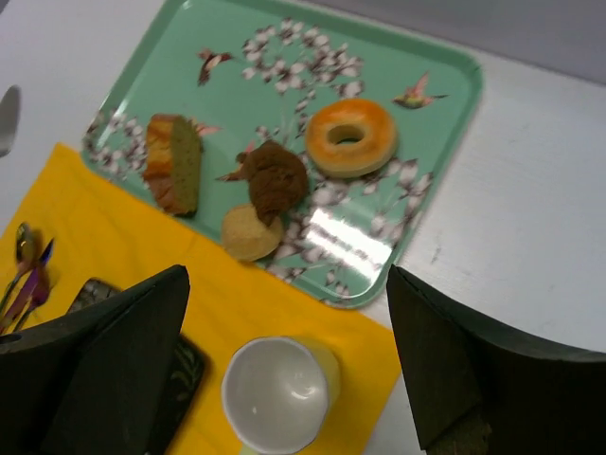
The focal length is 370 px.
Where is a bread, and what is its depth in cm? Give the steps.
Position in the image: (171, 174)
Edges: (168, 213), (176, 115)
Size in the image = √((176 − 168)² + (213 − 115)²) = 98 px
Actual size ≈ 10.7 cm
Distance from the camera = focal length × actual size / size in the image = 370 × 10.7 / 98 = 40.4 cm
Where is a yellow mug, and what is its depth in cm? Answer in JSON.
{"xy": [280, 388], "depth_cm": 32.2}
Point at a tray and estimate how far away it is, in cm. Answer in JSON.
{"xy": [352, 227], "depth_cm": 39.8}
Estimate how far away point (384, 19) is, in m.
0.441
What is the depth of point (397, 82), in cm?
42.3
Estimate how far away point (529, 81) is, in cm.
38.8
